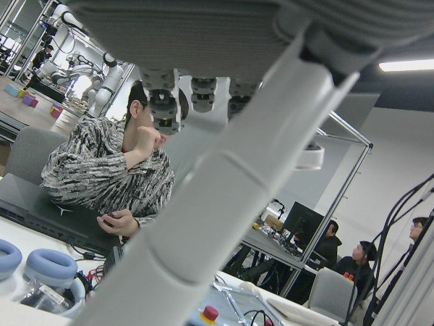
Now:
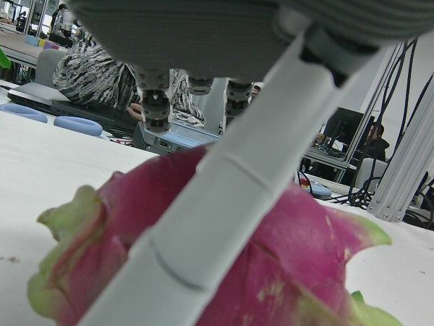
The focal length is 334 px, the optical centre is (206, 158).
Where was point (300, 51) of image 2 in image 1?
on the gripper
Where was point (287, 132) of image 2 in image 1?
moved
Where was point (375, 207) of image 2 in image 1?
out of view
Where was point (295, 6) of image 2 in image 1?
on the gripper
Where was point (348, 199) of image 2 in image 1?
out of view
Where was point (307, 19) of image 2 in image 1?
on the gripper
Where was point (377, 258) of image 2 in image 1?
out of view
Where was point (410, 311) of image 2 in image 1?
out of view
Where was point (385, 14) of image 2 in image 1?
on the gripper
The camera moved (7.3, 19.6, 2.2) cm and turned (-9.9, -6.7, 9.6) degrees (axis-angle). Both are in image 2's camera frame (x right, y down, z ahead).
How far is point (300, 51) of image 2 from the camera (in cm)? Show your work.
Same point in image 1: it moves with the camera, so can't triangulate
Estimated depth: about 7.1 cm
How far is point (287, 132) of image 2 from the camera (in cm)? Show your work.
Same point in image 1: it moved, so can't triangulate
Estimated depth: about 6.7 cm
